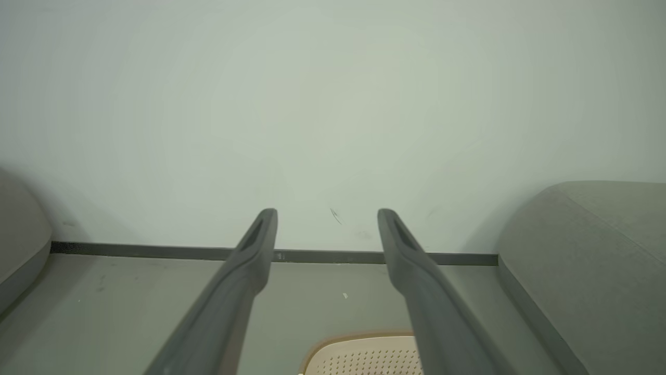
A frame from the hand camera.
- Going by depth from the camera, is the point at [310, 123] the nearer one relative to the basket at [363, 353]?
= no
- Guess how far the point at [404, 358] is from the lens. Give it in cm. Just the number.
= 43.6
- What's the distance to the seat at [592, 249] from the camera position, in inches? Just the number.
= 16.8
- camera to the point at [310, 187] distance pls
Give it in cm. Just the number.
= 61.7
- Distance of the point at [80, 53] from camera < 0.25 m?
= no
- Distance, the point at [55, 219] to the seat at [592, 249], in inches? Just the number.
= 48.2
